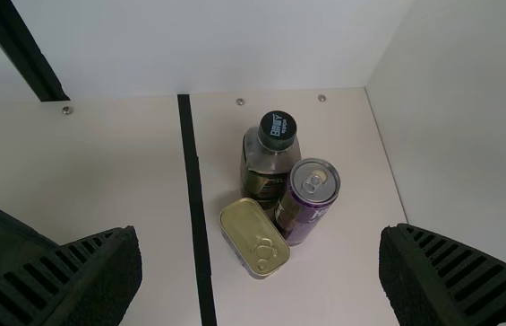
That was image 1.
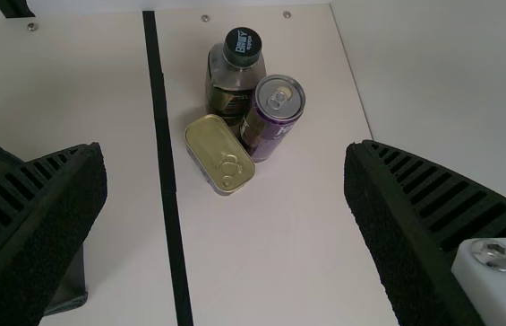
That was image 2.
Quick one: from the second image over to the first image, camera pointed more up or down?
up

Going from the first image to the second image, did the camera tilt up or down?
down

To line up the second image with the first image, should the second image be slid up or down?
down

